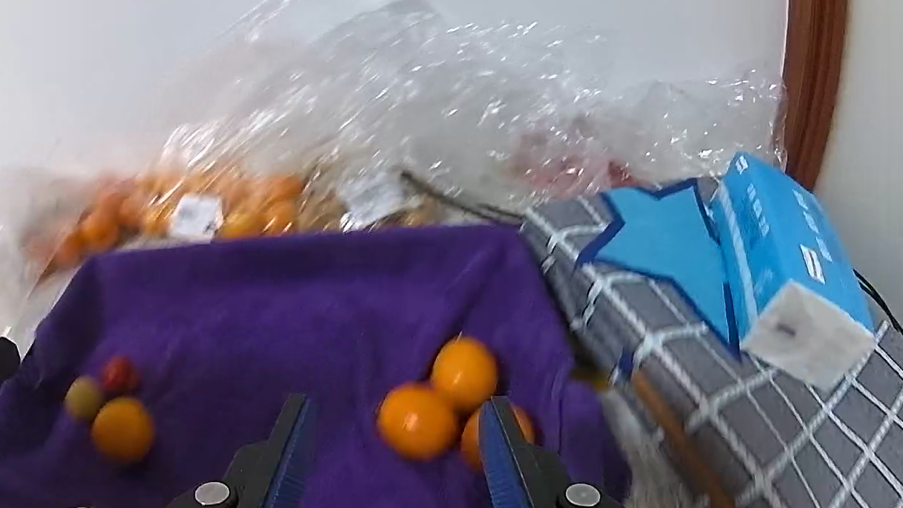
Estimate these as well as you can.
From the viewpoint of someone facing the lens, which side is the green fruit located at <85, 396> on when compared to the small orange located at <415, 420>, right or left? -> right
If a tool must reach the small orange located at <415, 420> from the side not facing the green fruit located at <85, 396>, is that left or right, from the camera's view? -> right
